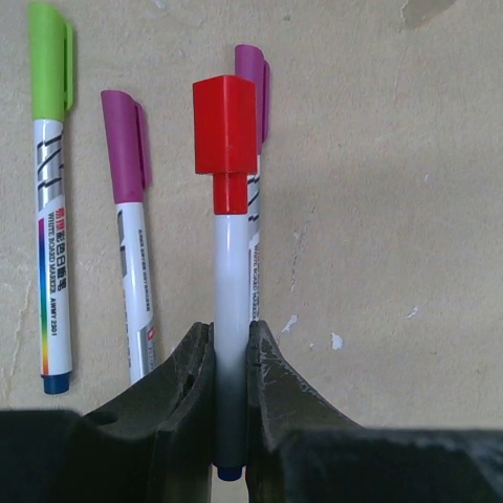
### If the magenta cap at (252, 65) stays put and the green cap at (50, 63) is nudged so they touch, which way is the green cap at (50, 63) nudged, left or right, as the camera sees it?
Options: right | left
right

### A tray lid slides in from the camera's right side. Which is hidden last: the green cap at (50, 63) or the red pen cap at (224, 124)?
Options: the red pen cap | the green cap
the green cap

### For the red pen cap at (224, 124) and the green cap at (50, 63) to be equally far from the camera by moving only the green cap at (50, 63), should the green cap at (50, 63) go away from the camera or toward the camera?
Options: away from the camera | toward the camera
toward the camera

